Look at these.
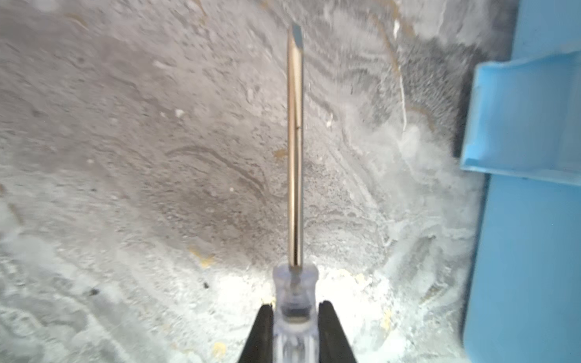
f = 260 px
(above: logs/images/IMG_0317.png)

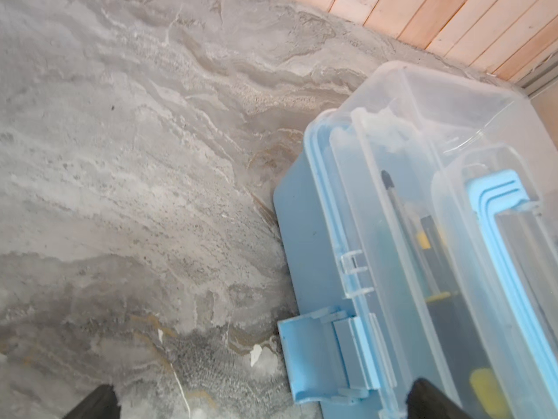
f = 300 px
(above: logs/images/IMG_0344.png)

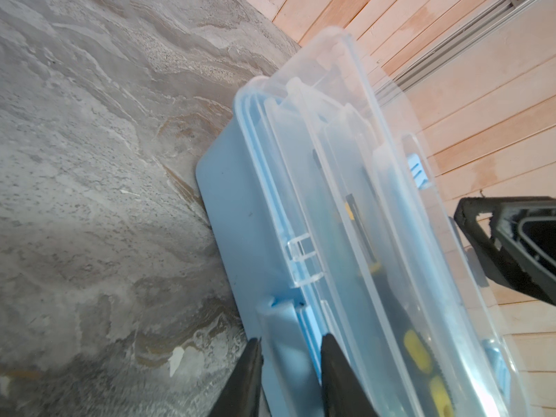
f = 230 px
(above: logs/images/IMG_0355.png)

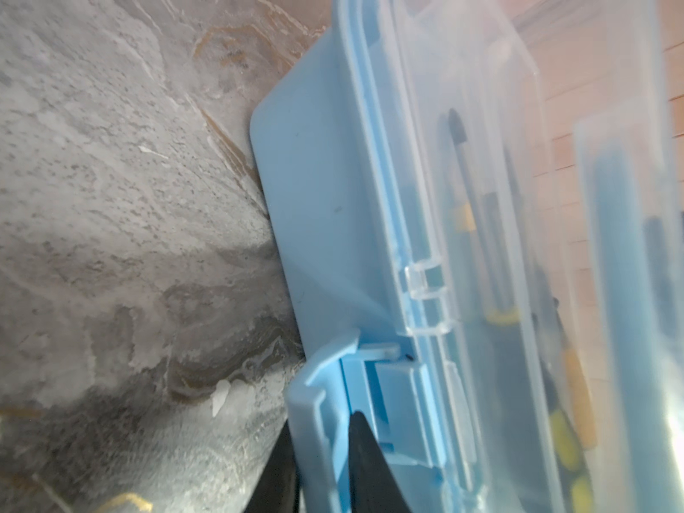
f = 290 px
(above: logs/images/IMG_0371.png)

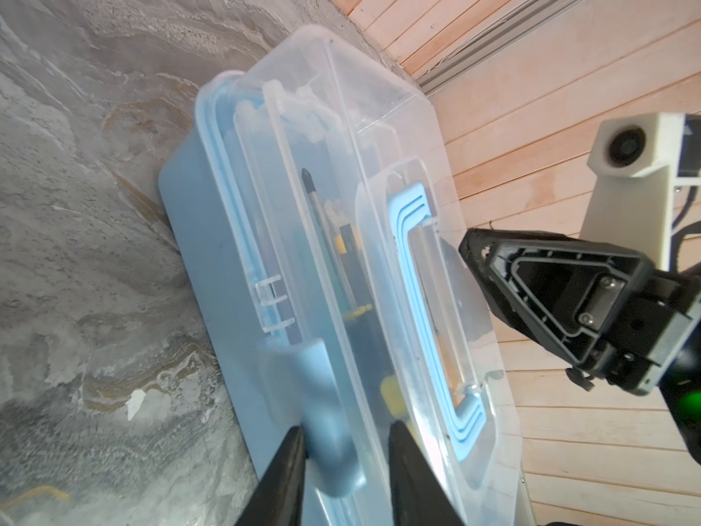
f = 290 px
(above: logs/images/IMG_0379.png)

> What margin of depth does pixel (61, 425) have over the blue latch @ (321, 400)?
around 2.7 centimeters
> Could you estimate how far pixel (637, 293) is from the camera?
around 16.5 centimeters
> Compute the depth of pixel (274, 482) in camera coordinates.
around 6.8 centimeters
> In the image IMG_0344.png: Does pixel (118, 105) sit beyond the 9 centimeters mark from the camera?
yes
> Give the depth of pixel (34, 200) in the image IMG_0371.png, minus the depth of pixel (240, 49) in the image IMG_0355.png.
-20.2 centimeters
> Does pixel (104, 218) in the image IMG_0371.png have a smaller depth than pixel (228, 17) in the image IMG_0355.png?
yes
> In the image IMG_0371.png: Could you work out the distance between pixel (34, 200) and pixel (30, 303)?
around 2.9 centimeters
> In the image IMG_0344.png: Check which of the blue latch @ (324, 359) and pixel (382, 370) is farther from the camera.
the blue latch @ (324, 359)
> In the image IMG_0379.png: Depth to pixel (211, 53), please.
around 22.7 centimeters
